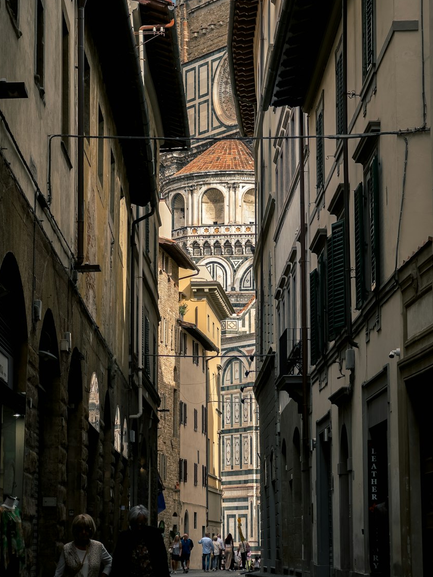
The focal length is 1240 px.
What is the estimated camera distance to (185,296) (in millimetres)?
65993

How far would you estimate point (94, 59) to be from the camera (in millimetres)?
20601

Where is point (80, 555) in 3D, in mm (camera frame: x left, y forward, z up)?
(968, 8841, -1906)

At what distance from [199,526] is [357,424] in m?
47.4

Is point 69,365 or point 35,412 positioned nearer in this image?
point 35,412

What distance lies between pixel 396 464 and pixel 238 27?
2561 centimetres

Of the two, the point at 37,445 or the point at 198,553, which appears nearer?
the point at 37,445

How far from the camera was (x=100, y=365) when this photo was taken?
21.4m

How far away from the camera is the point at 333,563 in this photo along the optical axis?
69.1 ft

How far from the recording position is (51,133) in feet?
48.0

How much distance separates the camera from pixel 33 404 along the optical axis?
517 inches

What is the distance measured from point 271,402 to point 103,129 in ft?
46.5

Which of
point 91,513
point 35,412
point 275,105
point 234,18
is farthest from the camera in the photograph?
point 234,18

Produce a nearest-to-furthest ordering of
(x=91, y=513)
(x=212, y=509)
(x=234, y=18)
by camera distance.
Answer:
(x=91, y=513), (x=234, y=18), (x=212, y=509)

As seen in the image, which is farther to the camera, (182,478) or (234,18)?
(182,478)

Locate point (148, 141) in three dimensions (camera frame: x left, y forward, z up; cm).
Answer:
(141, 2569, 305)

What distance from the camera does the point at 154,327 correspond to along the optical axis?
39.4 metres

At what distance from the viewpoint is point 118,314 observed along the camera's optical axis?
2581 centimetres

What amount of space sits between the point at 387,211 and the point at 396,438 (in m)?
2.79

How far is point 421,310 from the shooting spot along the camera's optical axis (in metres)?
13.0

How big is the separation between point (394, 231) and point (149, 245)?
2220 centimetres

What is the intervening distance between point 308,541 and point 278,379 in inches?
131

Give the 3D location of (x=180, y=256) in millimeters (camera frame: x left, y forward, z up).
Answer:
(1501, 52420, 1348)
